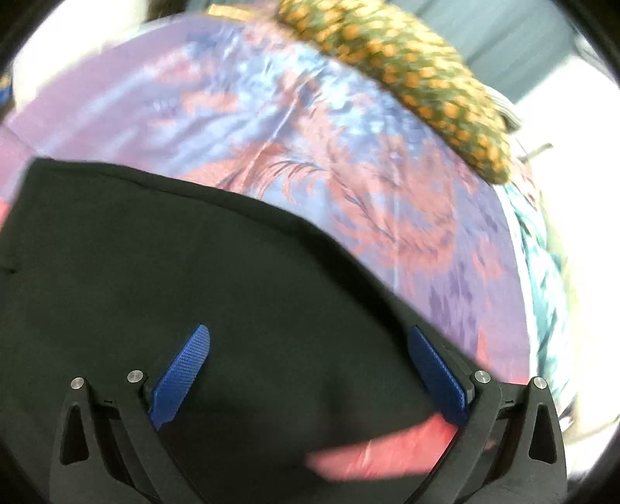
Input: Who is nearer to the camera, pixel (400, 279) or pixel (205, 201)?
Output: Pixel (205, 201) is in front.
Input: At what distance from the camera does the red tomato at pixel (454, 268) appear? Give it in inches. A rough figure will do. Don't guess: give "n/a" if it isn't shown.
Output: n/a
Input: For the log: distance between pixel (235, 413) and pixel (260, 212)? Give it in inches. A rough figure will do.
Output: approx 6 in
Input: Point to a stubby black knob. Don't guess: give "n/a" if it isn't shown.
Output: n/a
